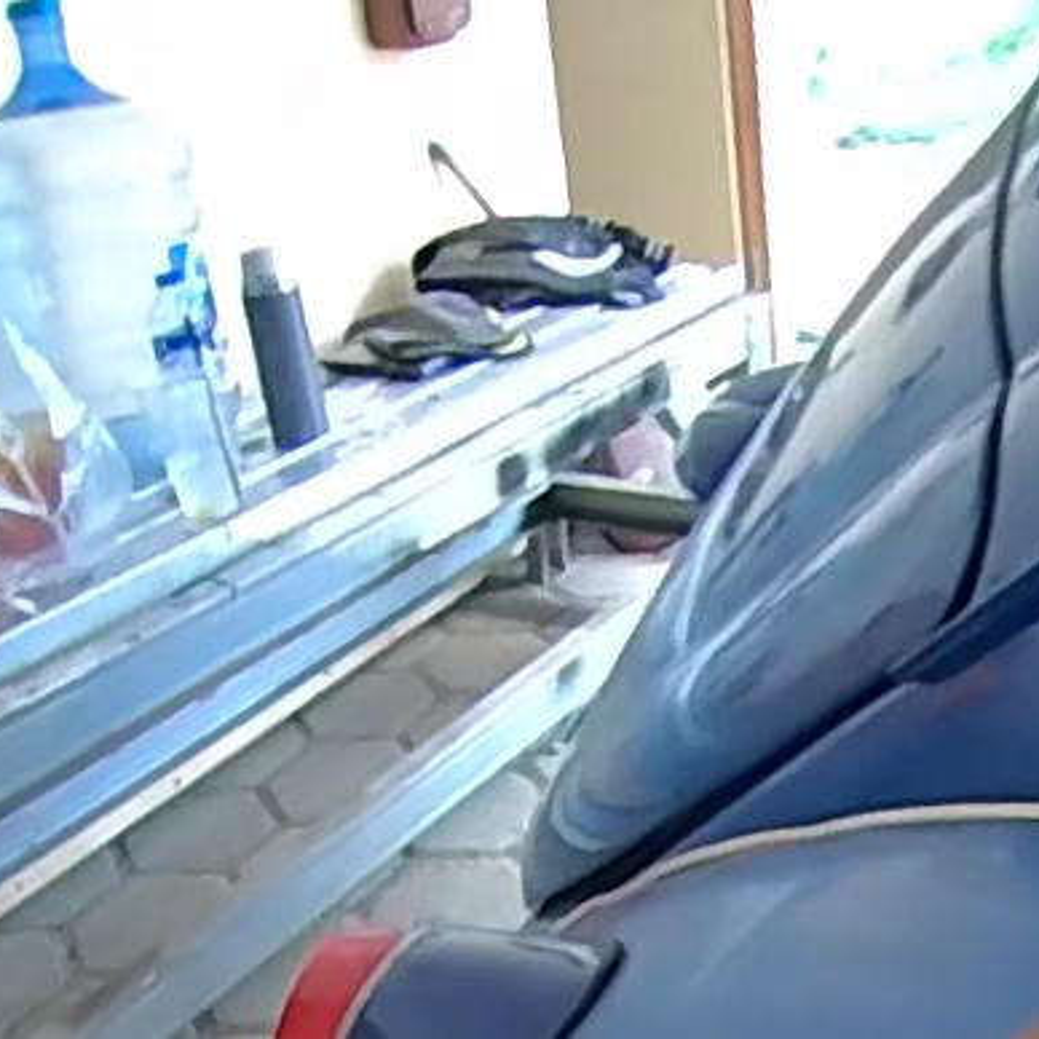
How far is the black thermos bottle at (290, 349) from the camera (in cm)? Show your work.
Edges: (261, 247), (305, 444)
Physical span ≈ 21.3 cm
Apparent span = √((305 − 261)² + (444 − 247)²) = 202 px
Focal length ≈ 1560 px
Distance from the camera = focal length × physical span ÷ apparent span = 1560 × 21.3 ÷ 202 = 164.5 cm
